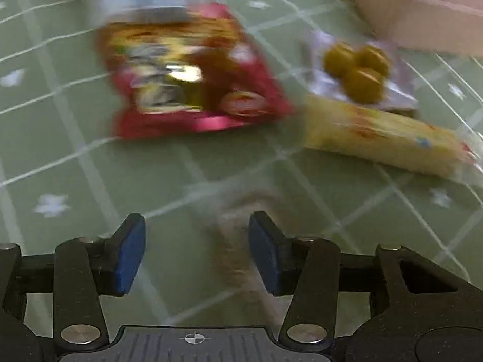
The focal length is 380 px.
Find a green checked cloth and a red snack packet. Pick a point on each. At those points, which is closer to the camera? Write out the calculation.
Green checked cloth: at (25, 162), depth ≈ 18.7 cm
Red snack packet: at (196, 74), depth ≈ 20.7 cm
Comparison: 18.7 < 20.7
Closer to the camera: green checked cloth
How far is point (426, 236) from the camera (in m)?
0.173
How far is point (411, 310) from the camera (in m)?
0.061
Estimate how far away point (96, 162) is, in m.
0.191
